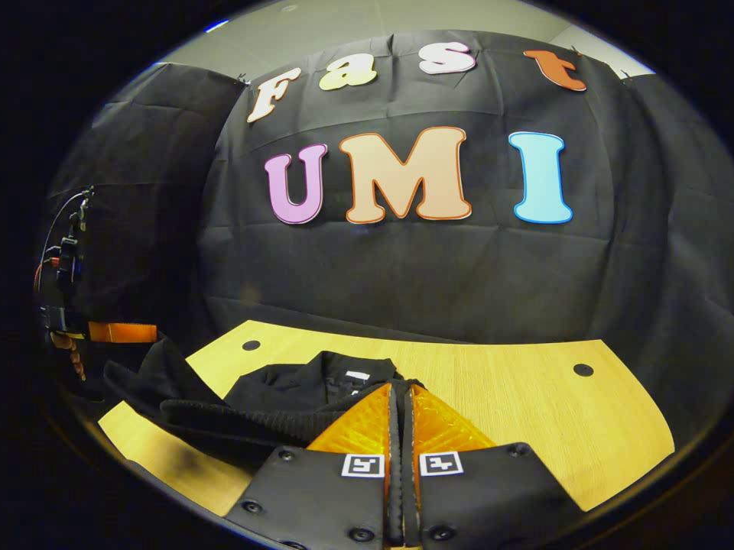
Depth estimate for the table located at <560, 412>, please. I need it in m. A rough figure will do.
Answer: About 0.27 m.
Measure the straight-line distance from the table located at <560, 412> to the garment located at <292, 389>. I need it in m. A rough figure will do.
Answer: About 0.51 m.
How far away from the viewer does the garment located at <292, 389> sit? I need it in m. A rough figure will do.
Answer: About 0.43 m.
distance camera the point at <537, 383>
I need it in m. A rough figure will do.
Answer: About 0.37 m.
